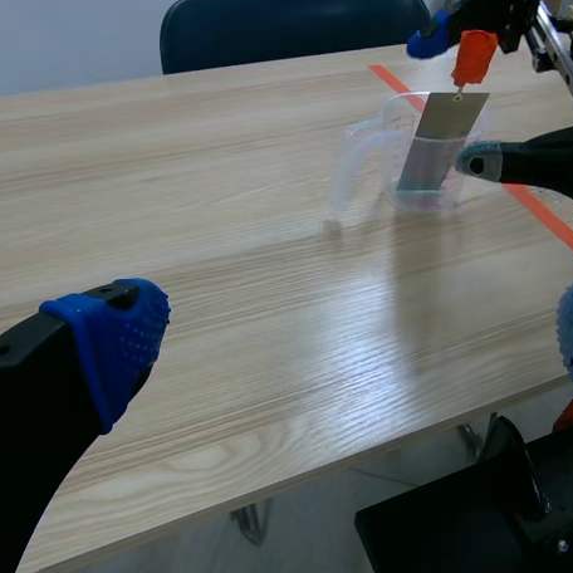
1. I want the one farther from the camera, the grey strip at pixel (436, 140) or the tape at pixel (547, 221).
The tape is further.
2. The desk at pixel (233, 260) to the grey strip at pixel (436, 140), how far?
That's roughly 19.4 centimeters.
3. How wide is the orange clip at pixel (473, 55), so I know how far to open the claw?
Maybe 2.2 centimeters.
4. hey which is further back, the orange clip at pixel (473, 55) or the desk at pixel (233, 260)
The more distant is the desk.
